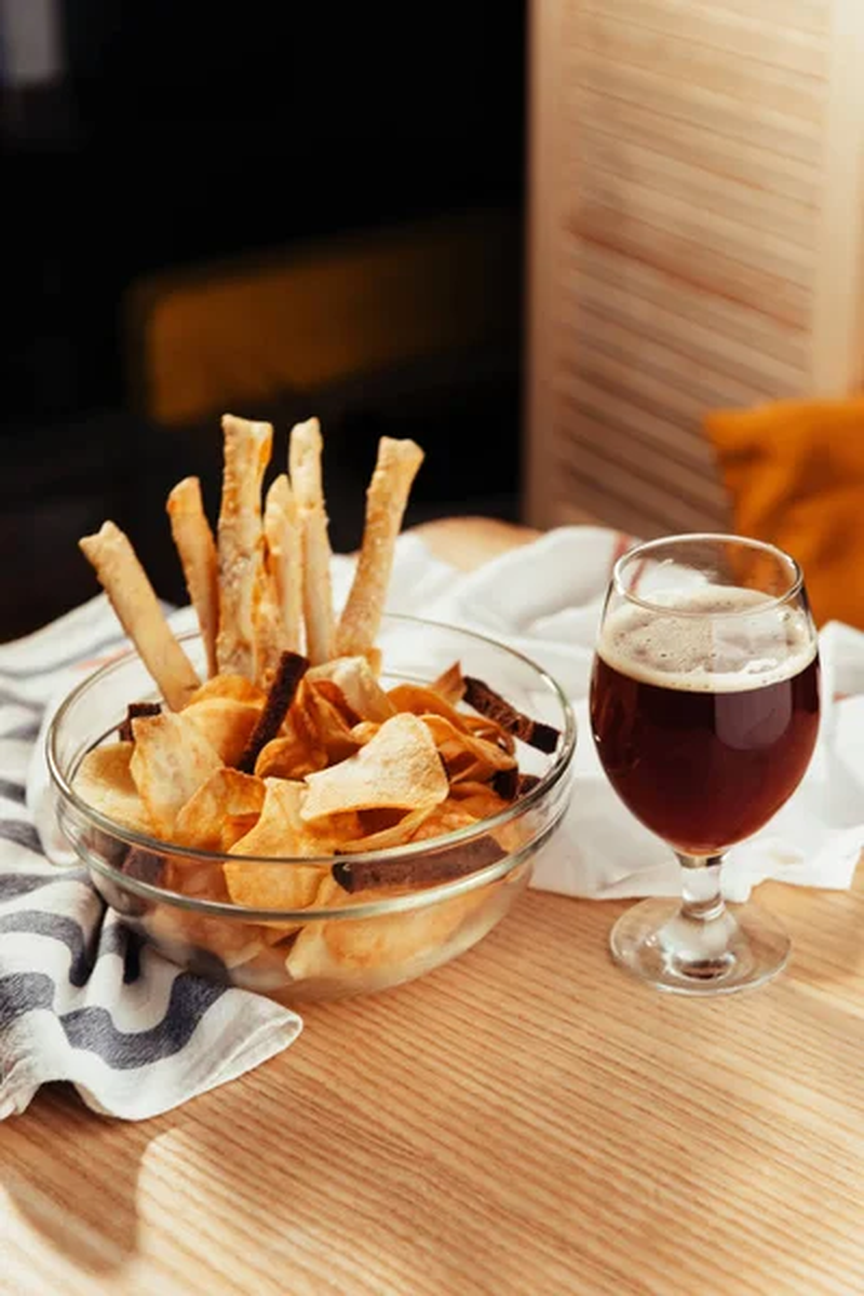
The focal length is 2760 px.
Input: What distance separates the point at 396,871 from the camera?
Output: 100.1 cm
Input: I want to know how far the beer glass near 703,739 is from the camera.
Output: 100.6 cm
Input: Determine the distance from the potato chip near 376,936 to the beer glass near 703,739.
Output: 14.0 cm
Input: Find the real distance, not the image one, between the glass bowl near 338,919 and the bowl of chips near 303,744.
Output: 8.7 cm
Input: Give me the depth of the glass foot.
Output: 106.8 cm
Input: What is the depth value of the potato chip near 376,936?
Output: 101.7 cm
